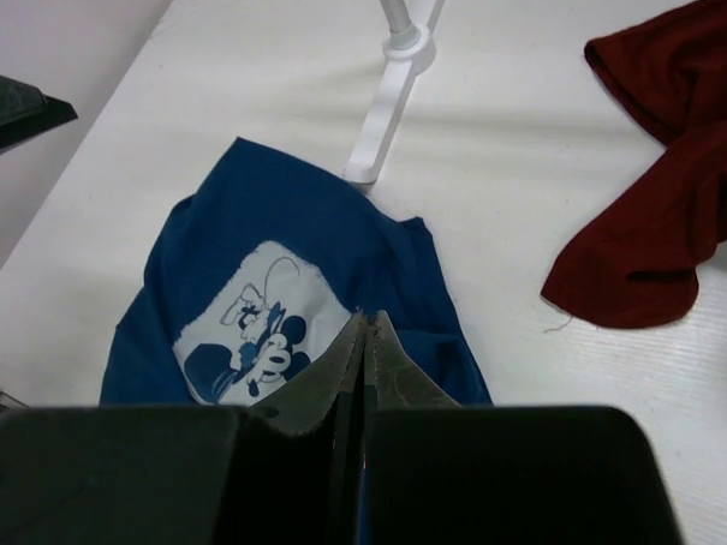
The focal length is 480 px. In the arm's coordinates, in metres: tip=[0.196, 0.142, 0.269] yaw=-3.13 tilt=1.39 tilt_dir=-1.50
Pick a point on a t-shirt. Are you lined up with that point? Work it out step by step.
T-shirt: pixel (266, 259)
Where the gripper would land if it went straight down: (500, 437)
Error right in the picture ≈ -0.202 m
Error up in the picture ≈ 0.175 m
Picture right, in the arm's axes = (cos(yaw), sin(yaw)) = (cos(-3.13), sin(-3.13)) = (-1.000, -0.012)
Picture up, in the arm's axes = (-sin(yaw), cos(yaw)) = (0.012, -1.000)
Move = error right * picture right + error up * picture up = -0.202 * (-1.000, -0.012) + 0.175 * (0.012, -1.000) = (0.204, -0.173) m
Goal = tip + move = (0.196, 0.142) + (0.204, -0.173) = (0.400, -0.031) m
Length of the move = sqrt(0.204^2 + (-0.173)^2) = 0.267 m
Lined up (within 0.02 m)? 0.267 >= 0.02, so no
